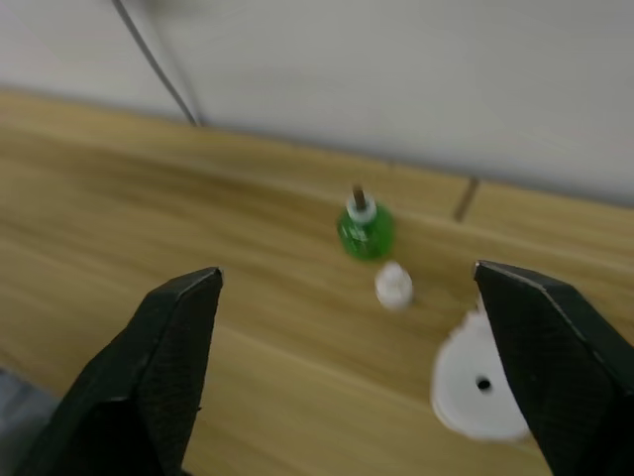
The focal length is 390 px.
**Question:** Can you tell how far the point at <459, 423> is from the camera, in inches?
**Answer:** Close to 9.3 in.

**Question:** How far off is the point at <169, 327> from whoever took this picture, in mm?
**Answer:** Maybe 68 mm.

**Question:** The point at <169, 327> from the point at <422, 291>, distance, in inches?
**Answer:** Looks like 9.7 in.

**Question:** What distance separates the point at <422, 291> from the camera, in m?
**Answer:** It's 0.289 m away.

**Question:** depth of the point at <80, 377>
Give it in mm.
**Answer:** Close to 60 mm.

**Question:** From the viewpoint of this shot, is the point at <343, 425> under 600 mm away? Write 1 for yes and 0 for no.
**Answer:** 1

